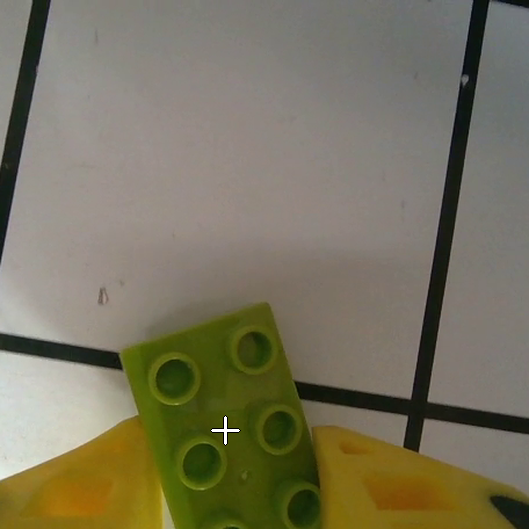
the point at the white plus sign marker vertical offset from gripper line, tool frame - 1.1 cm up
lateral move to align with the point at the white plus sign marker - 0.2 cm to the left
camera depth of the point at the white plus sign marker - 8.3 cm
